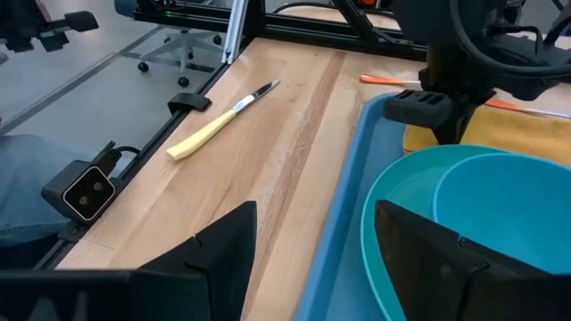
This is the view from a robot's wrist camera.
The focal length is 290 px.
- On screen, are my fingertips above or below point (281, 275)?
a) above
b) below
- a)
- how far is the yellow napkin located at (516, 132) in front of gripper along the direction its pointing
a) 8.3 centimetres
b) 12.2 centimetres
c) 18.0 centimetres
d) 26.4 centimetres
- d)
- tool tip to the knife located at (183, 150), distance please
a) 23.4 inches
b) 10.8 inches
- b)
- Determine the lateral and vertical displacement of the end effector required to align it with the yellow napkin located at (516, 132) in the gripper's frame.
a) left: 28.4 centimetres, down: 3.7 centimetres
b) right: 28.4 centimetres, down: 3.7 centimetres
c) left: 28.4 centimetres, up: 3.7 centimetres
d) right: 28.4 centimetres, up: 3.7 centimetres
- b)
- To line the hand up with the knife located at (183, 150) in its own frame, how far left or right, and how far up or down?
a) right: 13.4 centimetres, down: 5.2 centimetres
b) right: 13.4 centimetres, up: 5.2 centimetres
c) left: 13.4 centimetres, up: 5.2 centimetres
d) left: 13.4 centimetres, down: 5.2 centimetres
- d)
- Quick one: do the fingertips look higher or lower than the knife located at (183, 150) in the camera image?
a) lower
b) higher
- a)
